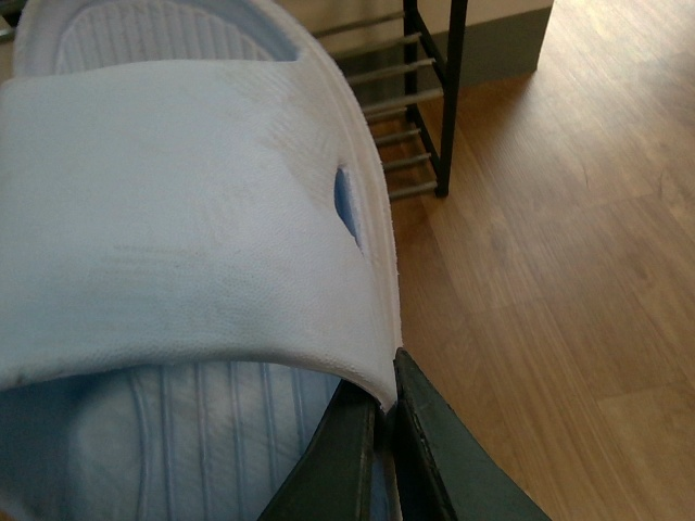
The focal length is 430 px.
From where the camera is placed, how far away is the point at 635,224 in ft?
2.006

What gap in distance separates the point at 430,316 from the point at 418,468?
0.518 metres

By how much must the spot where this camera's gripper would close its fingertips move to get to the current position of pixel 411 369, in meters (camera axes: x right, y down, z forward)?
(0.004, -0.003, -0.018)

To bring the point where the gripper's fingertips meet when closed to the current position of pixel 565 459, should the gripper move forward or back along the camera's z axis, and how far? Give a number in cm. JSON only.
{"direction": "forward", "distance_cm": 37.4}

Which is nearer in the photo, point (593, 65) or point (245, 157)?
point (245, 157)

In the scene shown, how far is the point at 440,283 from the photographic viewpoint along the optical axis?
0.598m

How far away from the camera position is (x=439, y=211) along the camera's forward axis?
65.8cm

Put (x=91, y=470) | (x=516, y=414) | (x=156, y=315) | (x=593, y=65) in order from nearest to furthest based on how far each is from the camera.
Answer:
1. (x=156, y=315)
2. (x=91, y=470)
3. (x=516, y=414)
4. (x=593, y=65)

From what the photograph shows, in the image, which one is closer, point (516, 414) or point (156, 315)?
point (156, 315)

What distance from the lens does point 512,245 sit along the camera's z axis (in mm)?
614

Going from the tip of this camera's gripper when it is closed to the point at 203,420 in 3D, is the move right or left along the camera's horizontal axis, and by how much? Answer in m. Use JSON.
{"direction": "left", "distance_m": 0.045}

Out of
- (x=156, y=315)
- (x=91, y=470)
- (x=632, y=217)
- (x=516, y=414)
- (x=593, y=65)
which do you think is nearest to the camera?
(x=156, y=315)

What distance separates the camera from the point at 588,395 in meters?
0.505

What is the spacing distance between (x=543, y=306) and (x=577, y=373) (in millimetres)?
93

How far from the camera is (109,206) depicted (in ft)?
0.231

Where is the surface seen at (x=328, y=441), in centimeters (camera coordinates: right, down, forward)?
(-0.3, 2.7, 6.7)

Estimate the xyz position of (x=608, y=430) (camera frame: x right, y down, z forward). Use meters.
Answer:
(0.295, 0.186, 0.484)

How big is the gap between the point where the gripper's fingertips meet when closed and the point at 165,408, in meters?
0.060

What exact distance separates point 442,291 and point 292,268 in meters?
0.540

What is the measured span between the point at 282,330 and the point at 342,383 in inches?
0.68

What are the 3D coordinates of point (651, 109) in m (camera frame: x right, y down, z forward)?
(0.511, -0.264, 0.721)

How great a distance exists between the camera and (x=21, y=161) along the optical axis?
0.079 m

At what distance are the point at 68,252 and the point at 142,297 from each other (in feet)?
0.048

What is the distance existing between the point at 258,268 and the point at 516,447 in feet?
1.665

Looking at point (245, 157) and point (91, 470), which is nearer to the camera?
point (245, 157)

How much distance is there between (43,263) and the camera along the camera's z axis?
0.066m

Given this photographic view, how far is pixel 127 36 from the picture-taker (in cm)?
11.5
